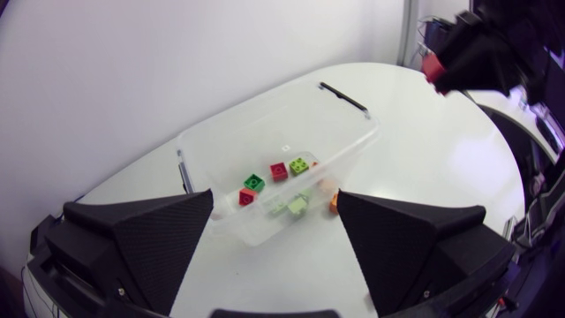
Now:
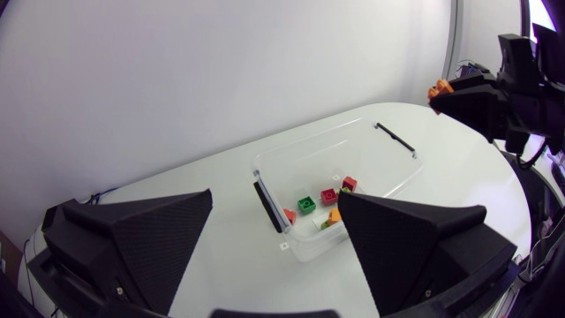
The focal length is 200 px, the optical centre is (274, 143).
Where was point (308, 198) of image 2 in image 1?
[253, 176]
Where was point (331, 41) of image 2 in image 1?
[270, 6]
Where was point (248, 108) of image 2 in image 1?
[189, 89]
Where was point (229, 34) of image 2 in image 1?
[155, 18]
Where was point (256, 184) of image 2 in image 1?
[180, 165]
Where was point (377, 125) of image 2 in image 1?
[321, 85]
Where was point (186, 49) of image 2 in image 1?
[116, 43]
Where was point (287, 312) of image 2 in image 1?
[245, 303]
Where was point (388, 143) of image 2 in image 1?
[335, 104]
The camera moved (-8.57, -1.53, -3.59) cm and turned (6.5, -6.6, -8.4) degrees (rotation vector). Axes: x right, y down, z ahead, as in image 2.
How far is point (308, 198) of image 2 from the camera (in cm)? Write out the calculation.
Match in image 1: (253, 176)
Lens distortion: small
Without the rotation = (253, 176) rotated by (-6.5, 6.6, 8.4) degrees = (269, 198)
Disparity in x = 269 - 308 = -39 px
Pixels from centre = 269 - 274 = -5 px
Depth = (focal length * move right - pixels from centre * move ahead) / disparity = (200 * (-8.57) - (-5) * (-3.59)) / (-39) = (-1714 - 17.95) / (-39) = -1731.95 / (-39) = 44.4 cm
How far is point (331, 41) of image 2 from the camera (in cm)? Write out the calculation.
Match in image 1: (270, 6)
Lens distortion: too large to triangulate
Depth ~ 59.7 cm
